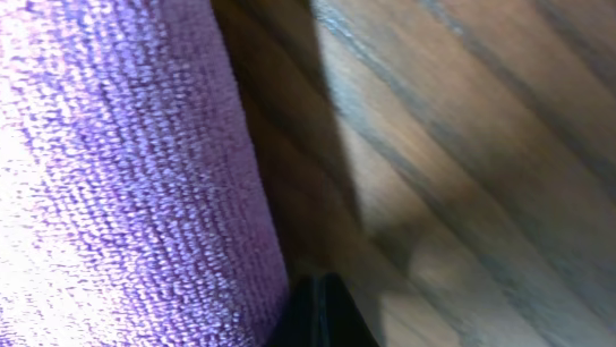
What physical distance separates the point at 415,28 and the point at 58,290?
8.7cm

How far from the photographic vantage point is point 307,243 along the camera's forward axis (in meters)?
0.101

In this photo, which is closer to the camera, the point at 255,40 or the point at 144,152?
the point at 144,152

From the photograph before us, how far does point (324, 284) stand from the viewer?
85 millimetres

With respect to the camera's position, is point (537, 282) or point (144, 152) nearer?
point (144, 152)

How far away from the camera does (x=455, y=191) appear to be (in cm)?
8.3

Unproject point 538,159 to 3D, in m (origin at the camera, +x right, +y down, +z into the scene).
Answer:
(0.048, -0.003, 0.075)

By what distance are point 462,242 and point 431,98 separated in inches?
1.41

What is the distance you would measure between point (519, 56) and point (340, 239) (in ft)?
0.192

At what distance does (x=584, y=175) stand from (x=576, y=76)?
21mm

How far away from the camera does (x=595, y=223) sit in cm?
7.7

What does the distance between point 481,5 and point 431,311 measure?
0.075 m

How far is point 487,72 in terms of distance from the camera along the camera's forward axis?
0.071 metres

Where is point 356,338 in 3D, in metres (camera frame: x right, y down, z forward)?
(0.008, 0.028, 0.062)

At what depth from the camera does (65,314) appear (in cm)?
7.6

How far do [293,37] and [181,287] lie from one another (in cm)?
5.6

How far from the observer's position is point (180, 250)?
6.8 cm

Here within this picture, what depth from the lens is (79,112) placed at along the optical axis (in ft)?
0.195

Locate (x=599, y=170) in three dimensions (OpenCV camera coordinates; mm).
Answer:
(59, -1, 72)

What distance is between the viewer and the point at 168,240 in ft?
0.221
